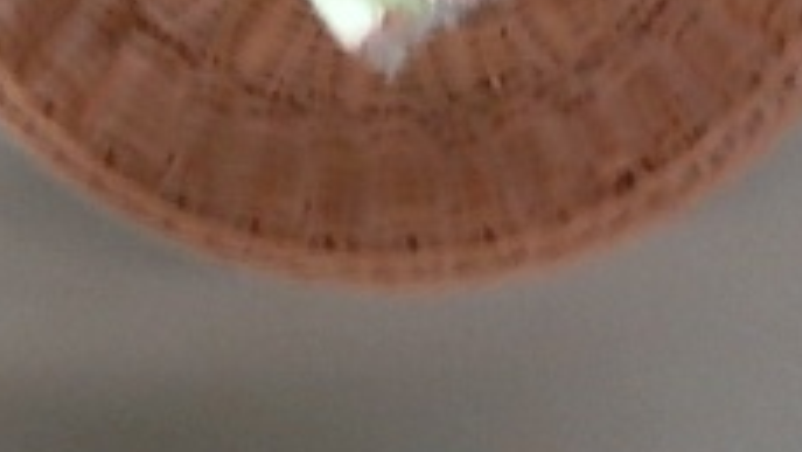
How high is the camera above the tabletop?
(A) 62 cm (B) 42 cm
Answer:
(B) 42 cm
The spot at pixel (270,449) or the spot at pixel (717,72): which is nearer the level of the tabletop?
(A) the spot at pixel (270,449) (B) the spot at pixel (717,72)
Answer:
(A) the spot at pixel (270,449)
